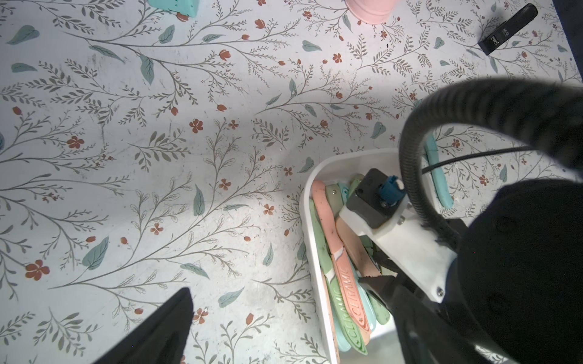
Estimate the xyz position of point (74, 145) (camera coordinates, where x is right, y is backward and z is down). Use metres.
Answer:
(-0.243, -0.228, -0.037)

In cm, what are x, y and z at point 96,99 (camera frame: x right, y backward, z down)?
(-23.0, -24.0, -9.1)

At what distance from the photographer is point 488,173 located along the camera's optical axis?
1.150 ft

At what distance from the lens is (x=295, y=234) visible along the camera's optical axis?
26.4 centimetres

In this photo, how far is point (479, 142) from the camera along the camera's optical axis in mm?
359

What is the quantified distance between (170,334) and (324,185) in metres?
0.220

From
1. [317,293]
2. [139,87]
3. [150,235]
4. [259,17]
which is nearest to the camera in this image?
[317,293]

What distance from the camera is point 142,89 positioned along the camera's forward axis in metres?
0.253

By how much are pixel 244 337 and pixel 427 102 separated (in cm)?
27.1

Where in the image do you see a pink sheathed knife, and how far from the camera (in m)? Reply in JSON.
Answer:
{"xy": [331, 227], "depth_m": 0.251}

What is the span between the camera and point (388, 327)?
0.873ft

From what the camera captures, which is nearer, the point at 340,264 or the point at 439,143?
the point at 340,264

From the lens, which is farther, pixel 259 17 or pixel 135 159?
pixel 259 17

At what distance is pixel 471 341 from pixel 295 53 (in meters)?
0.350

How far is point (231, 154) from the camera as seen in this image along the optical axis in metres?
0.264

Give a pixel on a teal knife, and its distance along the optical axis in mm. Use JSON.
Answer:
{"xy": [438, 176], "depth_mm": 318}

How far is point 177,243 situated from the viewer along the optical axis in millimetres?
234

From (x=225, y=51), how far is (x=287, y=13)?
0.392 feet

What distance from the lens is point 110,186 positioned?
229 mm
